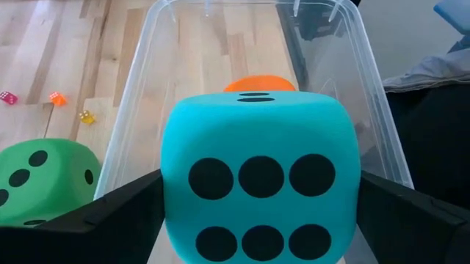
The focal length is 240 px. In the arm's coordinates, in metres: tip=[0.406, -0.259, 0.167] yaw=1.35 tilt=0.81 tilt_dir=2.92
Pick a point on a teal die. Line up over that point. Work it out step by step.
Teal die: at (261, 167)
Going straight down, the gripper lands at: (259, 175)
Error right in the picture: about -0.001 m
Error up in the picture: about -0.004 m
Picture right, in the arm's axes = (cos(yaw), sin(yaw)) = (cos(1.35), sin(1.35)) = (0.219, 0.976)
Picture up, in the arm's axes = (-sin(yaw), cos(yaw)) = (-0.976, 0.219)
Move = error right * picture right + error up * picture up = -0.001 * (0.219, 0.976) + (-0.004) * (-0.976, 0.219) = (0.004, -0.002) m
New position = tip + move = (0.406, -0.259) + (0.004, -0.002) = (0.410, -0.261) m
Length of the move = sqrt(0.004^2 + (-0.002)^2) = 0.004 m
Lined up before the move (within 0.02 m)? 0.004 < 0.02, so yes
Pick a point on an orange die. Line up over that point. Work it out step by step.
Orange die: at (56, 97)
Going straight down, the gripper lands at: (259, 175)
Error right in the picture: about -0.272 m
Error up in the picture: about 0.166 m
Picture right, in the arm's axes = (cos(yaw), sin(yaw)) = (cos(1.35), sin(1.35)) = (0.219, 0.976)
Picture up, in the arm's axes = (-sin(yaw), cos(yaw)) = (-0.976, 0.219)
Move = error right * picture right + error up * picture up = -0.272 * (0.219, 0.976) + 0.166 * (-0.976, 0.219) = (-0.222, -0.229) m
New position = tip + move = (0.406, -0.259) + (-0.222, -0.229) = (0.184, -0.488) m
Length of the move = sqrt((-0.222)^2 + (-0.229)^2) = 0.319 m
Lined up before the move (within 0.02 m)? 0.319 >= 0.02, so no
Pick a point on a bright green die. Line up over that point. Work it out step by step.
Bright green die: at (49, 166)
Going straight down, the gripper lands at: (259, 175)
Error right in the picture: about -0.187 m
Error up in the picture: about 0.039 m
Picture right, in the arm's axes = (cos(yaw), sin(yaw)) = (cos(1.35), sin(1.35)) = (0.219, 0.976)
Picture up, in the arm's axes = (-sin(yaw), cos(yaw)) = (-0.976, 0.219)
Move = error right * picture right + error up * picture up = -0.187 * (0.219, 0.976) + 0.039 * (-0.976, 0.219) = (-0.079, -0.174) m
New position = tip + move = (0.406, -0.259) + (-0.079, -0.174) = (0.327, -0.433) m
Length of the move = sqrt((-0.079)^2 + (-0.174)^2) = 0.191 m
Lined up before the move (within 0.02 m)? 0.191 >= 0.02, so no
